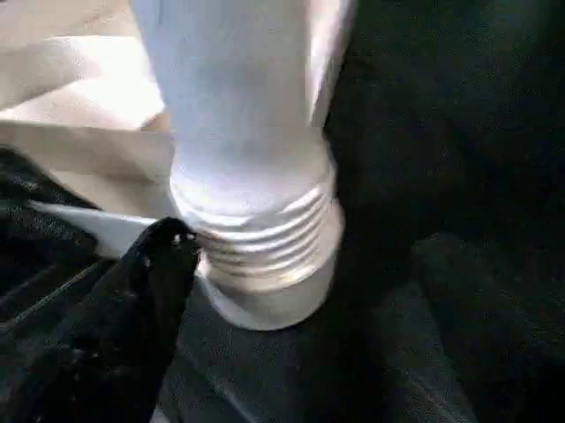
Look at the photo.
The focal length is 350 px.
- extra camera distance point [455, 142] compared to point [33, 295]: 59mm
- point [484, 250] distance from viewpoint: 173mm
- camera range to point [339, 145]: 236mm
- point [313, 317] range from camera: 156mm
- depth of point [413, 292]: 160mm
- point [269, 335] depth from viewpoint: 151mm
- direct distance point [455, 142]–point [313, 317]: 156mm
